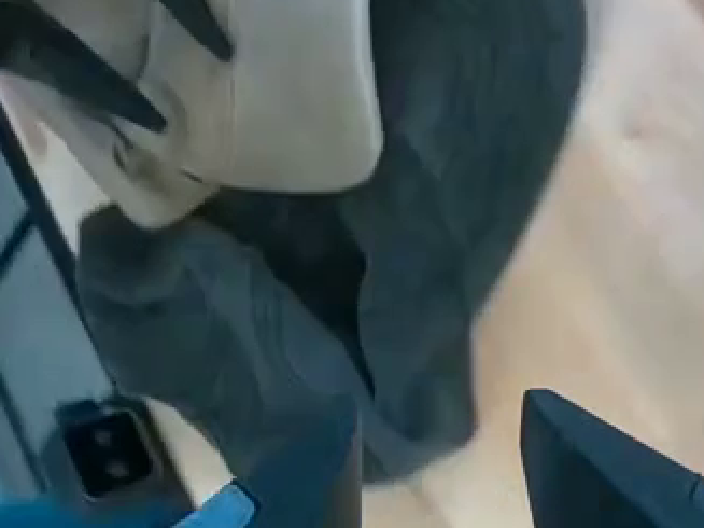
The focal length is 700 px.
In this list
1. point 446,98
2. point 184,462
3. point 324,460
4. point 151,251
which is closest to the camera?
point 324,460

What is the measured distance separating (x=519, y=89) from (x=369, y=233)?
0.072 metres

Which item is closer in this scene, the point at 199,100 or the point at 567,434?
the point at 567,434

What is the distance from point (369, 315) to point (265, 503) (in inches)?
7.35

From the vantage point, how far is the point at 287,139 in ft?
0.829

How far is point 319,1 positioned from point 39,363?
210.3 centimetres

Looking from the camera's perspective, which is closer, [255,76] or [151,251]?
[255,76]

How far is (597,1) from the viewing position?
0.233m

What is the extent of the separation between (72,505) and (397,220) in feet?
0.718

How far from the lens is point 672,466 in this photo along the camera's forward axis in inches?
3.00

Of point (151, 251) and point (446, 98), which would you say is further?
point (151, 251)

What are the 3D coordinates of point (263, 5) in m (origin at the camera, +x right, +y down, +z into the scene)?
(-0.029, -0.084, 0.238)

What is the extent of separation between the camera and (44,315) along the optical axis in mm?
2064

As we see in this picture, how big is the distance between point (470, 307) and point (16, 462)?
2313 mm

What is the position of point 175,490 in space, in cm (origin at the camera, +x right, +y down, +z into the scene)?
(-9.4, 12.0, 37.0)

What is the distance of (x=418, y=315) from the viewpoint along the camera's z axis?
250mm

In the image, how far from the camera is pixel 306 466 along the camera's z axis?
0.077 meters

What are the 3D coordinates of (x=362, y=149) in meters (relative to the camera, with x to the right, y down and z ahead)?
(0.004, -0.038, 0.240)

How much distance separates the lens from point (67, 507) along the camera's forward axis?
0.339 metres

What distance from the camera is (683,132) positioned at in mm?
217

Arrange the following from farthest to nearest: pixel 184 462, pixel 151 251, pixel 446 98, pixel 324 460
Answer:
pixel 184 462 > pixel 151 251 > pixel 446 98 > pixel 324 460

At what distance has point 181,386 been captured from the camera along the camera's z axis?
30.6 centimetres

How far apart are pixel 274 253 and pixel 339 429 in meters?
0.203
